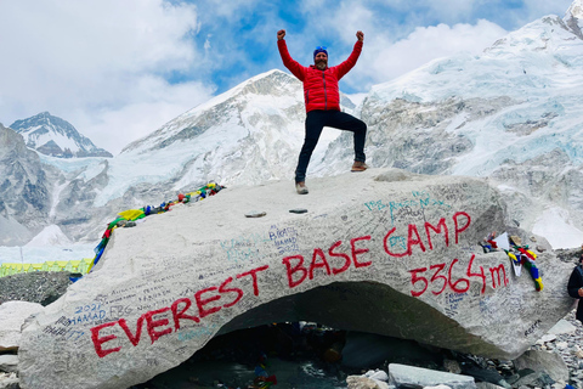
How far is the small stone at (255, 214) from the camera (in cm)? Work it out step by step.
Endpoints: (244, 214), (266, 214)
Real span ≈ 26.9 cm
Apparent span = 266 - 244 = 22 px
Focal length ≈ 410 px
Depth = focal length · real span / apparent span = 410 · 26.9 / 22 = 501.3 cm
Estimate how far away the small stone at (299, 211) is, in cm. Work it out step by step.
Endpoints: (288, 211), (307, 211)
Real span ≈ 22.5 cm
Apparent span = 307 - 288 = 19 px
Depth = focal length · real span / apparent span = 410 · 22.5 / 19 = 485.5 cm
